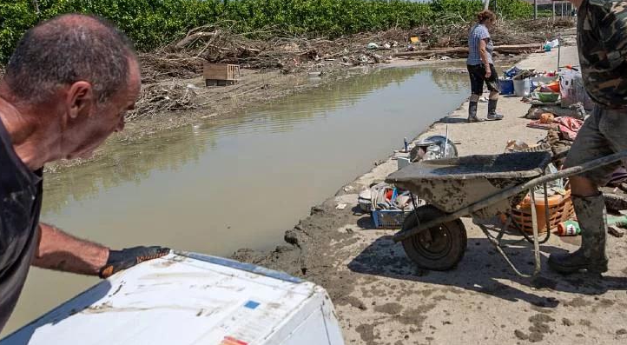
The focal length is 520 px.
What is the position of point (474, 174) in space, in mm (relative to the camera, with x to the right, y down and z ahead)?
(963, 10, 3016)

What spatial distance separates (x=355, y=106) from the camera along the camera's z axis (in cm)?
1195

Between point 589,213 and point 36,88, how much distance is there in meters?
3.08

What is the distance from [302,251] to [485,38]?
19.3 ft

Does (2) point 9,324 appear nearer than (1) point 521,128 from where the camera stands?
Yes

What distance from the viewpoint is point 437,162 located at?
12.4ft

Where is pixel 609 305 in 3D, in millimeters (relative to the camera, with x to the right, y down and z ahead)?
(1725, 775, 2892)

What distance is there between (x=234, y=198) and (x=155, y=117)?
20.3 feet

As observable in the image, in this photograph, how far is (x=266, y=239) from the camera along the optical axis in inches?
194

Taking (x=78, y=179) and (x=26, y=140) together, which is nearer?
(x=26, y=140)

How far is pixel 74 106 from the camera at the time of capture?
1345 mm

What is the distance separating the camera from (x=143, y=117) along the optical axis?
37.9 ft

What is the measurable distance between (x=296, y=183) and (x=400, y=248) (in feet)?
8.65

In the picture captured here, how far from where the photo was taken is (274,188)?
637 centimetres

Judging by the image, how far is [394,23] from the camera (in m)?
34.2

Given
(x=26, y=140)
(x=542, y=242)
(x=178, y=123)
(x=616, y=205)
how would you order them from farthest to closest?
(x=178, y=123) → (x=616, y=205) → (x=542, y=242) → (x=26, y=140)

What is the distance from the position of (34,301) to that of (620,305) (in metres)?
4.09

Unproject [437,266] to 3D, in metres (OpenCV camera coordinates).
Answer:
(0.86, 0.65, 3.52)

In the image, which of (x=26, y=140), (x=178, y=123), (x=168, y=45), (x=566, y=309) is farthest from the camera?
(x=168, y=45)

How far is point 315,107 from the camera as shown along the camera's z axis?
12171 millimetres

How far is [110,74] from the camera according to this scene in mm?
1363

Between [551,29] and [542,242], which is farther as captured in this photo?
[551,29]

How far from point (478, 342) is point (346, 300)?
3.10ft
